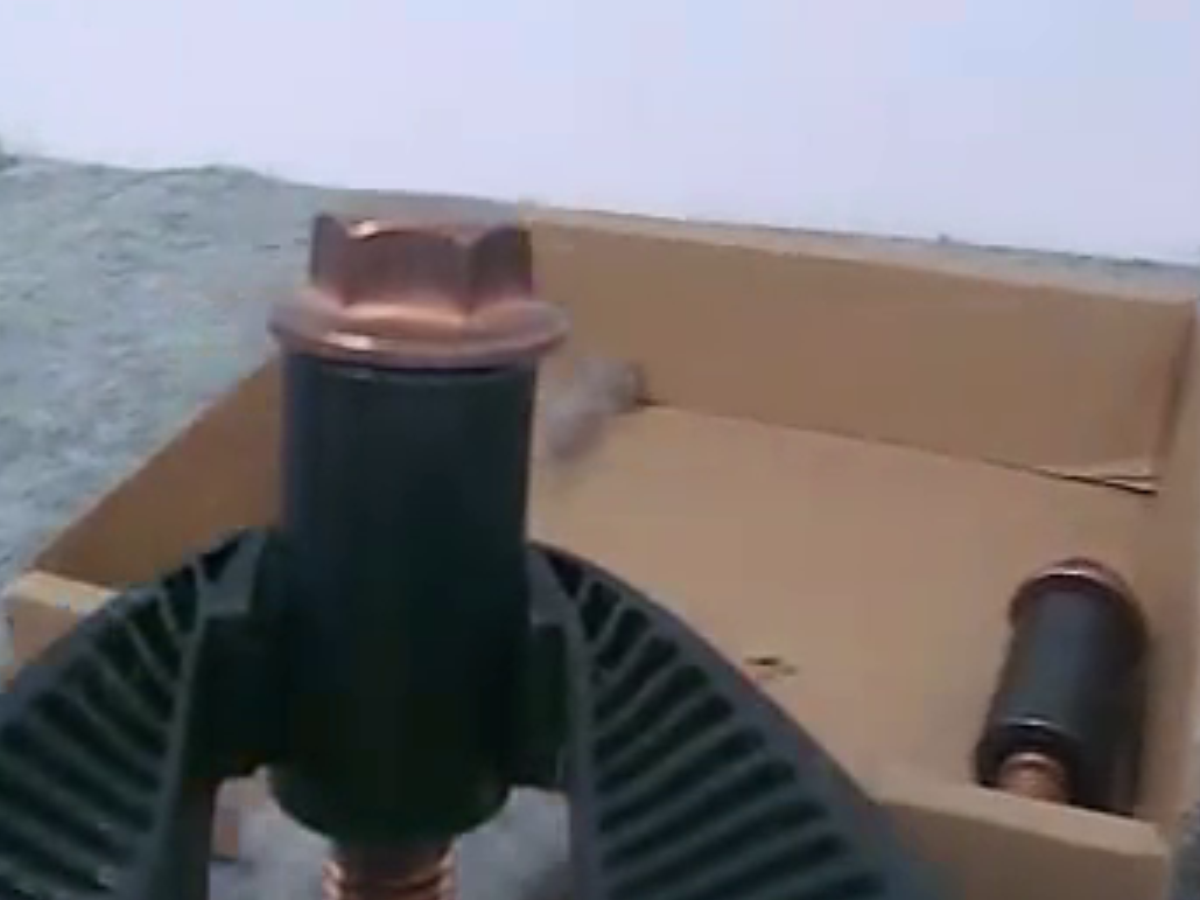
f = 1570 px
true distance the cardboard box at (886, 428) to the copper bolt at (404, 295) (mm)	240
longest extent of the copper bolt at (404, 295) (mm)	17
